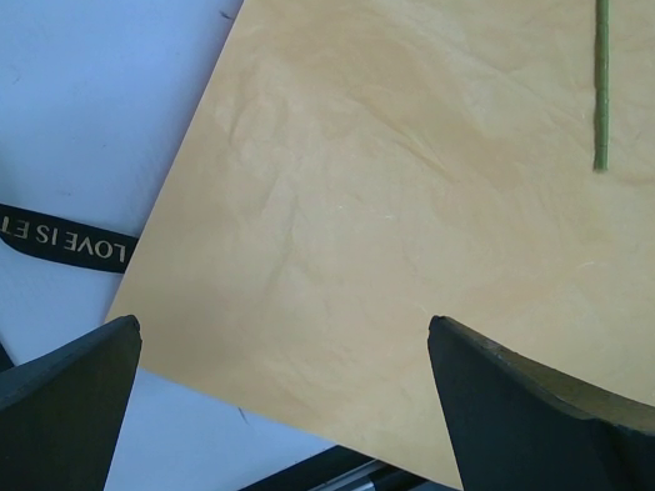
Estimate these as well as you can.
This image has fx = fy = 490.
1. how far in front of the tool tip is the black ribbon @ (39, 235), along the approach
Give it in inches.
4.0 in.
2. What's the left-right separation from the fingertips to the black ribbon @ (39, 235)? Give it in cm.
Left 13.4 cm.
